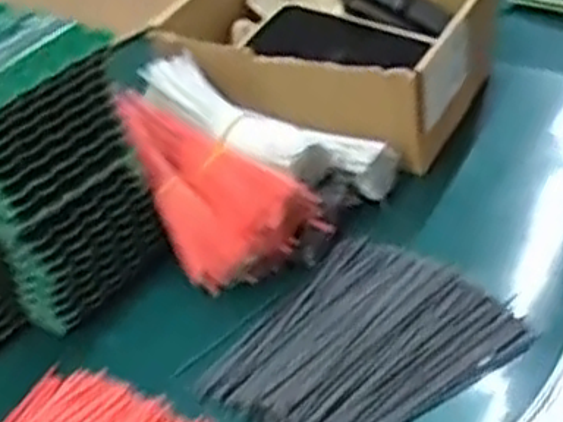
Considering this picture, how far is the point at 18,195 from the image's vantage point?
1.667 feet

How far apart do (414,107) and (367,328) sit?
0.564ft

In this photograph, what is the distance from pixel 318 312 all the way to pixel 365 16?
0.297 m

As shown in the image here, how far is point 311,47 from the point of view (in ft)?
2.486

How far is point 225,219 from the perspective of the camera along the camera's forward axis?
573 millimetres

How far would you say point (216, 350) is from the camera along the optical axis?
1.732 feet

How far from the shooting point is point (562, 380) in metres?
0.473

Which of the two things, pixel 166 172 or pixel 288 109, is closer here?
pixel 166 172

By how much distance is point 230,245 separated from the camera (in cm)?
56.5

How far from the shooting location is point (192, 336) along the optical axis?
0.543 meters

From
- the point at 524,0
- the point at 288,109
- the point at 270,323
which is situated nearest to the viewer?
the point at 270,323

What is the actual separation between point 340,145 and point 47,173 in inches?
7.94

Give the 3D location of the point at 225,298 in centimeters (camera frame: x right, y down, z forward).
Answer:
(-3.5, 5.4, 57.7)

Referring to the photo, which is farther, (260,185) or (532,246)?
(532,246)

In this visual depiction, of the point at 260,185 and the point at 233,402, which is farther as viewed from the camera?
the point at 260,185

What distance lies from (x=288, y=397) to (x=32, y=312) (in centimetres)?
16.7

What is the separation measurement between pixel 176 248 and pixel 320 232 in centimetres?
9.2

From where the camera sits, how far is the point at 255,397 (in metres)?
0.491

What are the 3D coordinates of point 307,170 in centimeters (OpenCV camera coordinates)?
(1.6, -2.6, 60.0)

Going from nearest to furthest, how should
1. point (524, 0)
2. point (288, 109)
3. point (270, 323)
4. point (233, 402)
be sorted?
point (233, 402) → point (270, 323) → point (288, 109) → point (524, 0)

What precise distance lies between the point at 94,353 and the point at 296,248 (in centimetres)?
13.6

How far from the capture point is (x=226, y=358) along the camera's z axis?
0.521 meters

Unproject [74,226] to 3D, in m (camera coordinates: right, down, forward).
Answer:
(-0.120, 0.009, 0.545)
